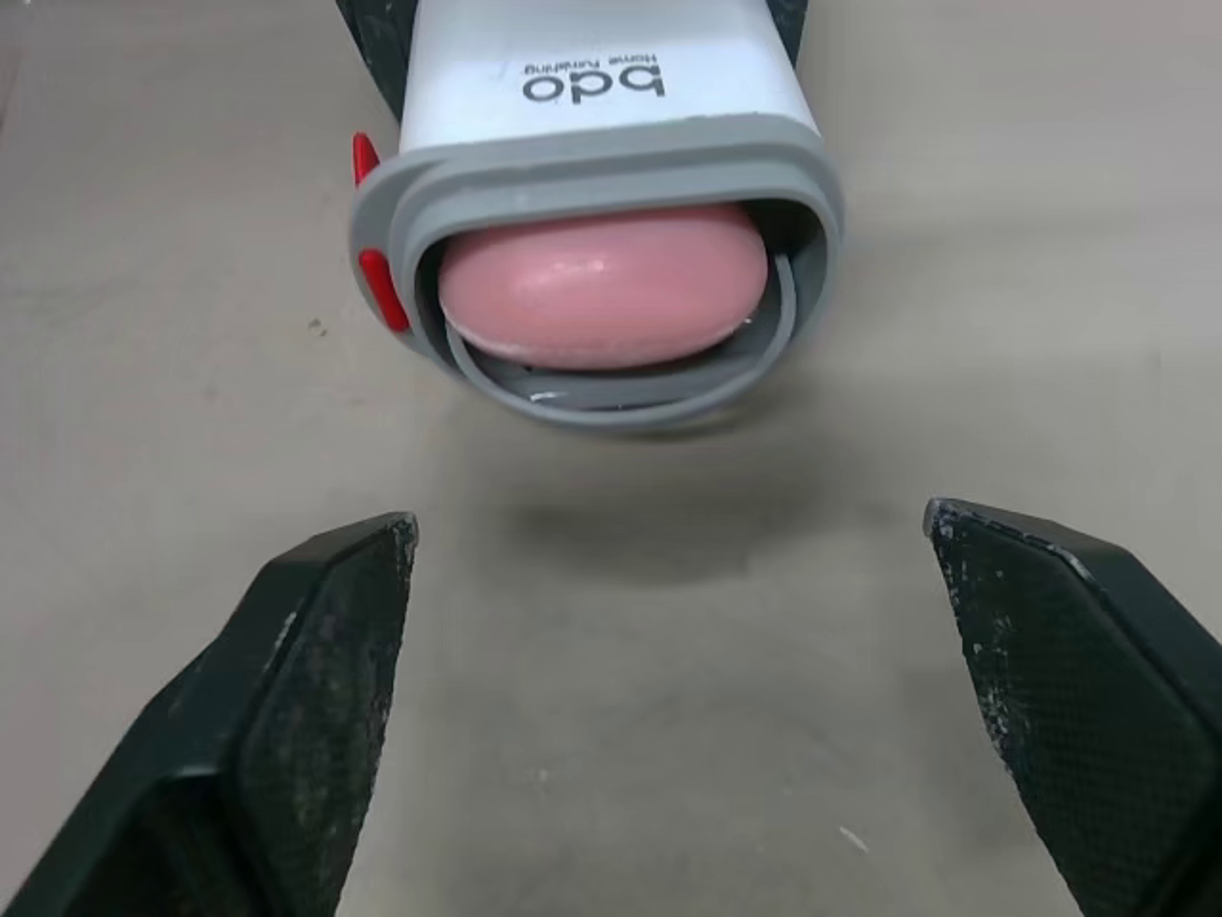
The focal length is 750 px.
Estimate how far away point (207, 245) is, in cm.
15.2
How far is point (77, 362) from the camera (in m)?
0.141
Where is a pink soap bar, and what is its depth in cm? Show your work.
Location: (642, 287)
Edges: (446, 310), (766, 274)
Span in the image = √((766 - 446)² + (310 - 274)²) = 322 px
Actual span ≈ 4.4 cm
Depth = focal length · actual span / span in the image = 750 · 4.4 / 322 = 10.2 cm
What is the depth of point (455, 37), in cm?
12.1
